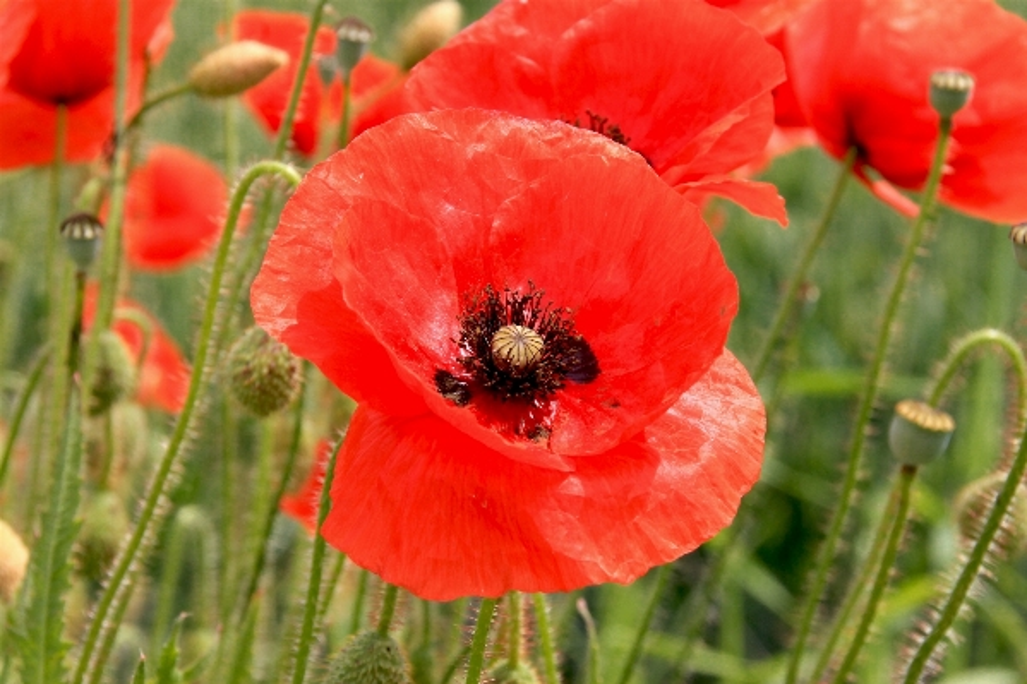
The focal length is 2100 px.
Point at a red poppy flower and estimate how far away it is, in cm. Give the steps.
Location: (513, 354)
Opposite edges: (355, 141), (667, 559)
Apparent span = √((667 - 355)² + (559 - 141)²) = 522 px
True span ≈ 7.4 cm
Depth = focal length × true span / apparent span = 2100 × 7.4 / 522 = 29.8 cm
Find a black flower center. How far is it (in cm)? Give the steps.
Location: (516, 348)
Opposite edges: (436, 372), (587, 343)
Apparent span = √((587 - 436)² + (372 - 343)²) = 154 px
True span ≈ 2.4 cm
Depth = focal length × true span / apparent span = 2100 × 2.4 / 154 = 32.7 cm
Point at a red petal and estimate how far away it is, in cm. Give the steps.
Location: (542, 511)
Opposite edges: (323, 532), (758, 467)
Apparent span = √((758 - 323)² + (532 - 467)²) = 440 px
True span ≈ 5.9 cm
Depth = focal length × true span / apparent span = 2100 × 5.9 / 440 = 28.2 cm
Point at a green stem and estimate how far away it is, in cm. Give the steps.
Location: (803, 268)
Opposite edges: (753, 379), (854, 148)
Apparent span = √((854 - 753)² + (379 - 148)²) = 252 px
True span ≈ 4.8 cm
Depth = focal length × true span / apparent span = 2100 × 4.8 / 252 = 40.0 cm
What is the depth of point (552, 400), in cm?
32.6
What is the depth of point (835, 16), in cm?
40.9
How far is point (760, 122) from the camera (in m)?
0.330
